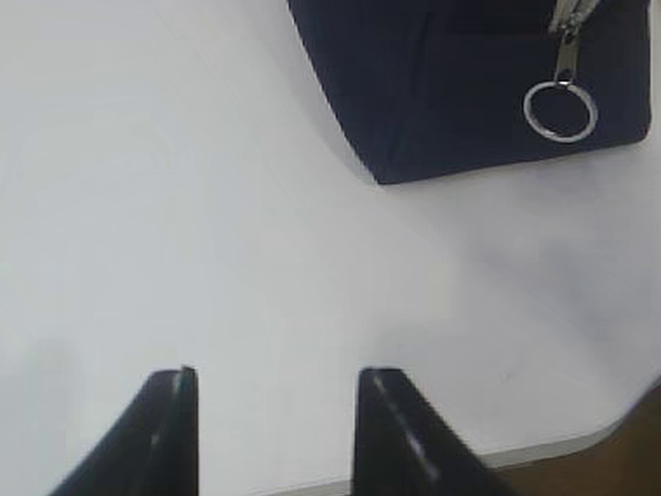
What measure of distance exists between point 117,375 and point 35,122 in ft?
0.540

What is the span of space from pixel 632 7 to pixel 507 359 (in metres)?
0.154

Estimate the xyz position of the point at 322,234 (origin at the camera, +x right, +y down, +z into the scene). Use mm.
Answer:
(-4, -7, 409)

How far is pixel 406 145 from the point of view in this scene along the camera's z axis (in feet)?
1.276

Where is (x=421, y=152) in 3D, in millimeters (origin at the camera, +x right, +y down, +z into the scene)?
(41, -44, 392)

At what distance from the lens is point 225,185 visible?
1.400 ft

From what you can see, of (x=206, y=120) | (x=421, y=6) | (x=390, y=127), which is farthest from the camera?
(x=206, y=120)

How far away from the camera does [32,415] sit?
0.359m

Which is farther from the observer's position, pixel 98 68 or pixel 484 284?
pixel 98 68

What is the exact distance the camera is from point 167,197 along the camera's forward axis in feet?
1.389

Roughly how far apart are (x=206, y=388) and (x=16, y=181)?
0.517ft

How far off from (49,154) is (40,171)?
12 mm

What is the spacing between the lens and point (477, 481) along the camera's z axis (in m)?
0.090

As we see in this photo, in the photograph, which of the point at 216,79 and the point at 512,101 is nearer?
the point at 512,101

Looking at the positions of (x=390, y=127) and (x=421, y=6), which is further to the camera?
(x=390, y=127)

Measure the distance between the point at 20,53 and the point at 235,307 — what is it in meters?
0.220

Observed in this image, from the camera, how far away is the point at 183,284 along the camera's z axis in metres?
0.394

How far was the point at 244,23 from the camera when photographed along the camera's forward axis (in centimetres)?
49.5

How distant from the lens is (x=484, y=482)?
90 millimetres

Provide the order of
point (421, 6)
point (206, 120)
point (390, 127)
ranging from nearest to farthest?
point (421, 6), point (390, 127), point (206, 120)

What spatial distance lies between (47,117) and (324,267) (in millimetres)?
181

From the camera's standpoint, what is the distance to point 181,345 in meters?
0.376

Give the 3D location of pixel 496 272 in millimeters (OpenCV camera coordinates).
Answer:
(75, 11, 395)
